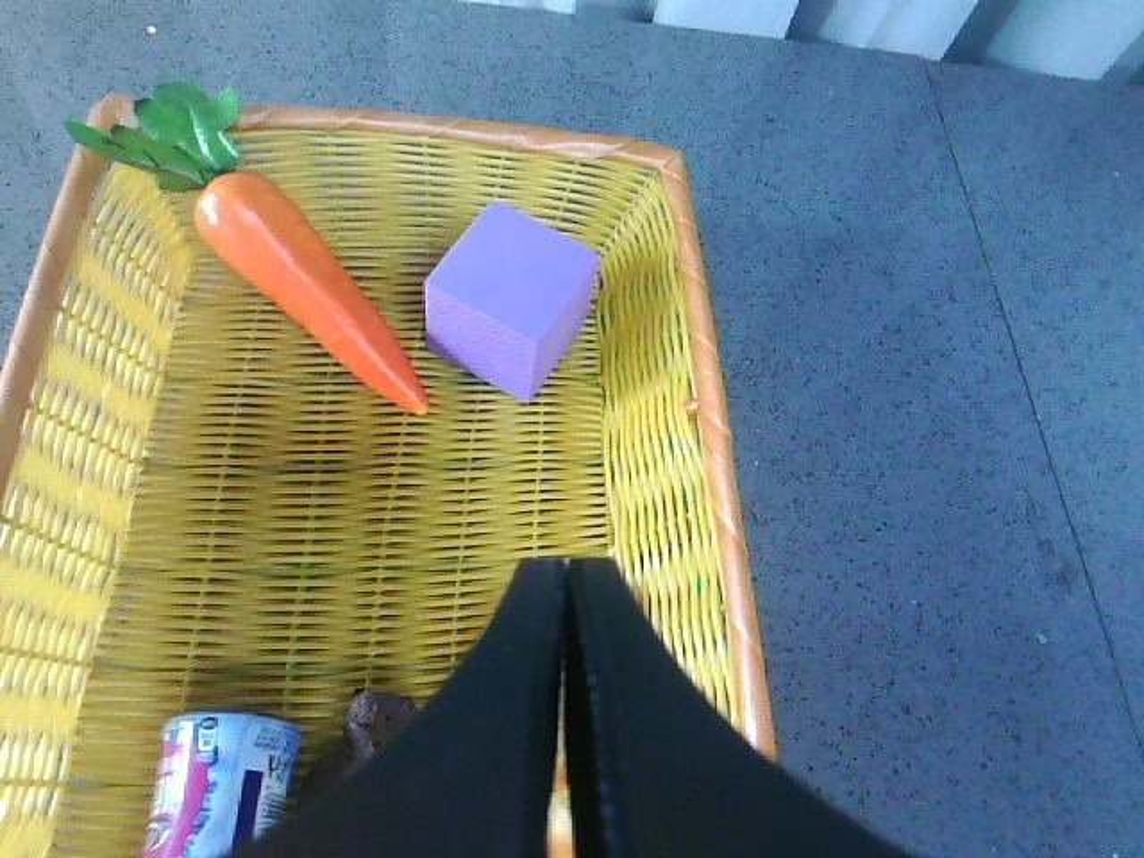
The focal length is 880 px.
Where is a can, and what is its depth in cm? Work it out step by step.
Position in the image: (224, 787)
Edges: (159, 778), (284, 799)
Size in the image = sqrt((284 - 159)^2 + (799 - 778)^2) = 127 px
True size: about 4.2 cm
Distance = focal length * true size / size in the image = 880 * 4.2 / 127 = 29.1 cm
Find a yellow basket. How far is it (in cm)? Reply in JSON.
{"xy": [108, 519], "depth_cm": 36.9}
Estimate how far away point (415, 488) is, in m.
0.409
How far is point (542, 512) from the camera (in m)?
0.414
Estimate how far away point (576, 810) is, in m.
0.092
